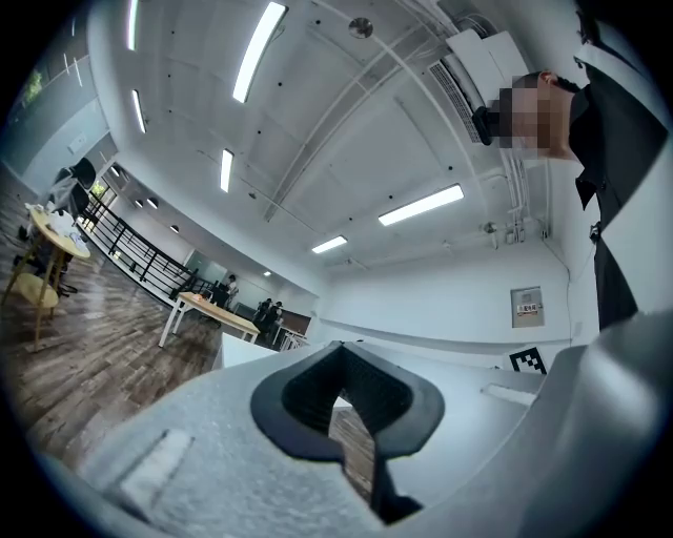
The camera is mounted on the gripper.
The scene depth at the surface at (255, 135) is 2.31 m.
In this image, the depth of the surface at (419, 332) is roughly 2.49 m.
The surface at (283, 294) is at a depth of 5.94 m.
